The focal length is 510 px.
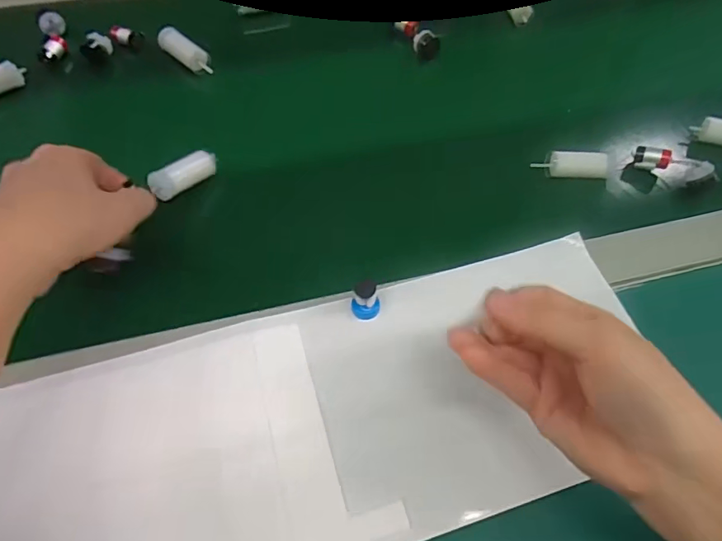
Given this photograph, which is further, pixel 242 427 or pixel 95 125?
pixel 95 125

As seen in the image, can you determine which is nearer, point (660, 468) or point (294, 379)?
point (660, 468)

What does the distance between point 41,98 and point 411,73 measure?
0.367 m

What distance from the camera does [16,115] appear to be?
48.6cm

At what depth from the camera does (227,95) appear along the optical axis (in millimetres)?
531

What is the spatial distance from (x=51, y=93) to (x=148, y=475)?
386 millimetres

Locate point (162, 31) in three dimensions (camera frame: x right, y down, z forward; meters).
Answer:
(-0.183, -0.221, 0.479)

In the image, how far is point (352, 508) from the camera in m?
0.272

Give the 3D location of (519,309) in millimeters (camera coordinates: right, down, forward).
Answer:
(75, 18, 234)

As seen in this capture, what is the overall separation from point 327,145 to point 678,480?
1.538 ft

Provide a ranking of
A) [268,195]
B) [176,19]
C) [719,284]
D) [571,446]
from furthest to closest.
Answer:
[268,195] → [176,19] → [719,284] → [571,446]

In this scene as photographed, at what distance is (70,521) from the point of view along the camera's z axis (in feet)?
0.875

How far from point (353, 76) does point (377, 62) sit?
0.101 ft

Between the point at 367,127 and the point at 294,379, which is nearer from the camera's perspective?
the point at 294,379

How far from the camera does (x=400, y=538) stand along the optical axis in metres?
0.266

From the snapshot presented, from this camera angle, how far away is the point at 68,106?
50.0 centimetres

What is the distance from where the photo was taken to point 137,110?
0.517m

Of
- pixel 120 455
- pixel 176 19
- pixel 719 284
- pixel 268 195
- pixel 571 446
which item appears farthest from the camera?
pixel 268 195

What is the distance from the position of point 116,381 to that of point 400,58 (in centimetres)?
43.8

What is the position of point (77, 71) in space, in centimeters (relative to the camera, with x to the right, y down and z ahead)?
(-26.8, -18.9, 49.4)

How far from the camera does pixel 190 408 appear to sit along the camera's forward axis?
0.302 meters

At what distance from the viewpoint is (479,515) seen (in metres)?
0.270

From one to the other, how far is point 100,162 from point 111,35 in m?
0.224
